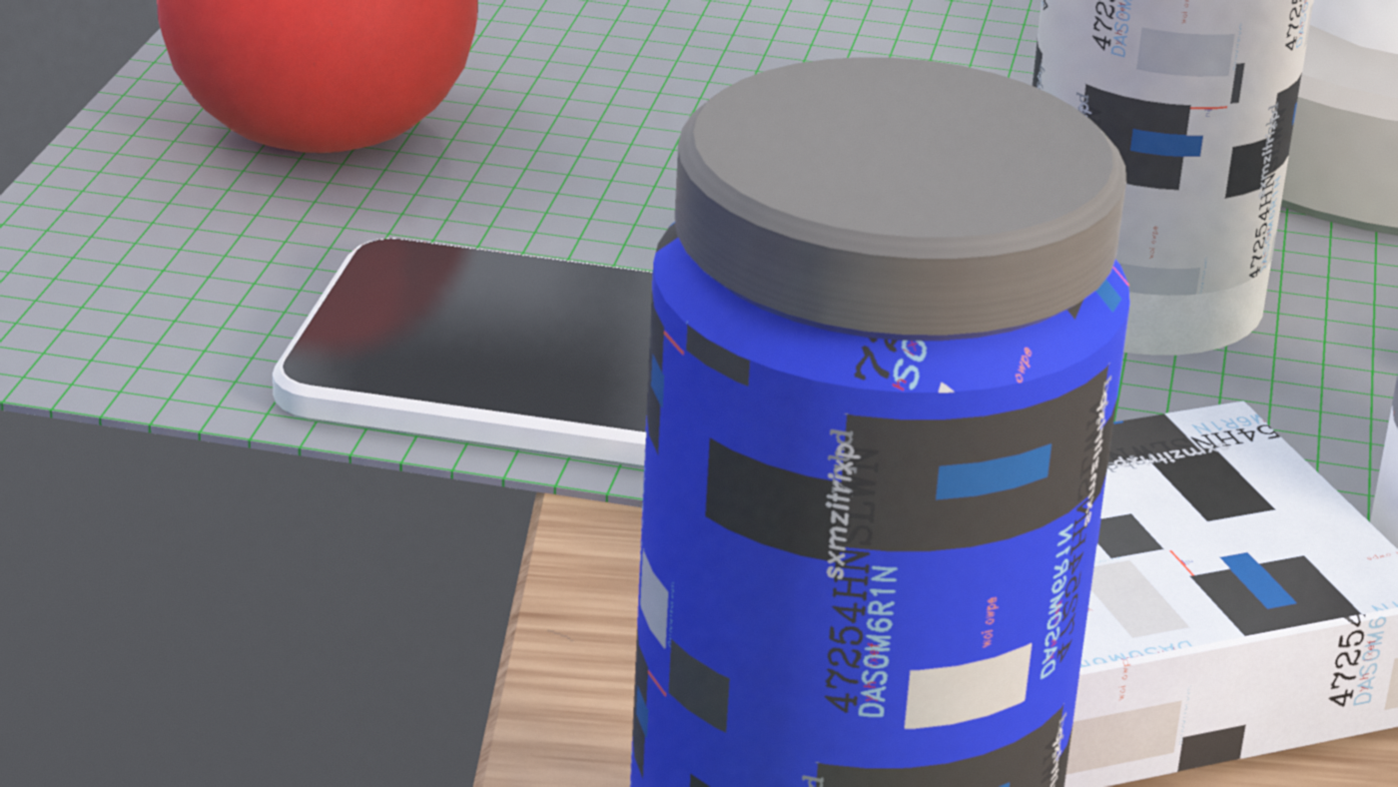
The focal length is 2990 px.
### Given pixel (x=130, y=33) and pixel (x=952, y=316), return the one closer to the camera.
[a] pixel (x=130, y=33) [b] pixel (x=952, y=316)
b

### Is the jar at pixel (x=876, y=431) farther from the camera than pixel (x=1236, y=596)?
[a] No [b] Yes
a

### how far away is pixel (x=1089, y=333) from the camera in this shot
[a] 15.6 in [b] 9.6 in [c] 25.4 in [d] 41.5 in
a

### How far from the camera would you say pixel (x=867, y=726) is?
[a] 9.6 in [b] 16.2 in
b

